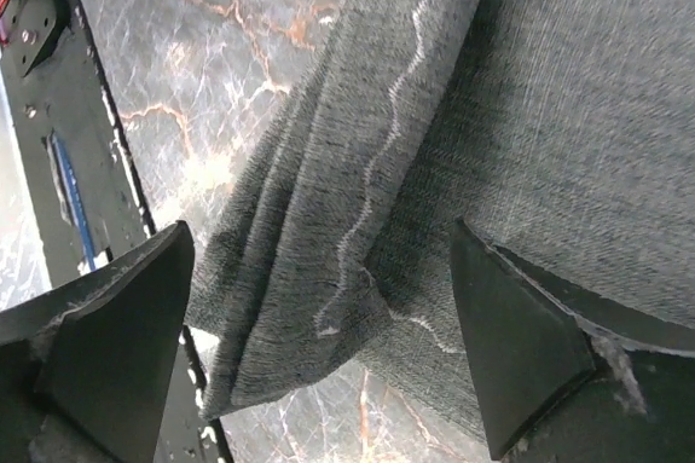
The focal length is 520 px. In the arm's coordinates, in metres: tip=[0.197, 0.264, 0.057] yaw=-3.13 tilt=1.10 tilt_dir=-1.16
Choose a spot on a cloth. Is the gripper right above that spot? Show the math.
Cloth: pixel (608, 119)
Going straight down, the gripper lands at: (320, 233)
Gap right in the image ≈ 0.067 m
Gap up in the image ≈ 0.033 m
Image right, in the arm's axes = (cos(yaw), sin(yaw)) = (cos(-3.13), sin(-3.13)) = (-1.000, -0.012)
Image up, in the arm's axes = (-sin(yaw), cos(yaw)) = (0.012, -1.000)
Move = gap right × image right + gap up × image up = 0.067 × (-1.000, -0.012) + 0.033 × (0.012, -1.000) = (-0.067, -0.034) m
Goal = tip + move = (0.197, 0.264) + (-0.067, -0.034) = (0.130, 0.230) m
Distance to move = √((-0.067)² + (-0.034)²) = 0.075 m
Lined up (within 0.02 m)? 0.075 ≥ 0.02, so no
